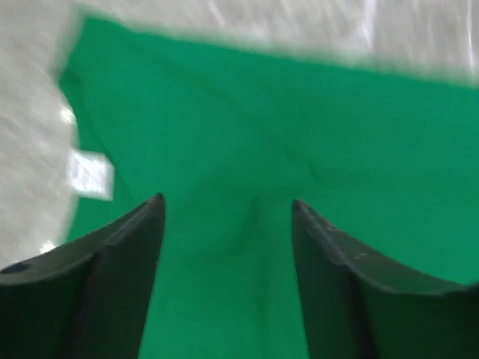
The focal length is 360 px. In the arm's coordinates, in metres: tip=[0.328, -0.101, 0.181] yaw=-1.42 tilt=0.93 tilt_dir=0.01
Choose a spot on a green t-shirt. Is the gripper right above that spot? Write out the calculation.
Green t-shirt: pixel (416, 165)
Spot straight below the gripper: (201, 190)
Gap right in the picture: about 0.208 m
Gap up in the picture: about 0.025 m
Picture right, in the arm's axes = (cos(yaw), sin(yaw)) = (cos(-1.42), sin(-1.42)) = (0.150, -0.989)
Picture up, in the arm's axes = (-sin(yaw), cos(yaw)) = (0.989, 0.150)
Move = gap right * picture right + gap up * picture up = 0.208 * (0.150, -0.989) + 0.025 * (0.989, 0.150) = (0.056, -0.202) m
New position = tip + move = (0.328, -0.101) + (0.056, -0.202) = (0.384, -0.303) m
Distance to move = sqrt(0.056^2 + (-0.202)^2) = 0.210 m
Lined up (within 0.02 m)? 0.210 >= 0.02, so no
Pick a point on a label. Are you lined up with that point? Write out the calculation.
Label: pixel (91, 172)
Spot straight below the gripper: (201, 190)
Gap right in the picture: about -0.094 m
Gap up in the picture: about 0.014 m
Picture right, in the arm's axes = (cos(yaw), sin(yaw)) = (cos(-1.42), sin(-1.42)) = (0.150, -0.989)
Picture up, in the arm's axes = (-sin(yaw), cos(yaw)) = (0.989, 0.150)
Move = gap right * picture right + gap up * picture up = -0.094 * (0.150, -0.989) + 0.014 * (0.989, 0.150) = (0.000, 0.095) m
New position = tip + move = (0.328, -0.101) + (0.000, 0.095) = (0.328, -0.006) m
Distance to move = sqrt(0.000^2 + 0.095^2) = 0.095 m
Lined up (within 0.02 m)? 0.095 >= 0.02, so no
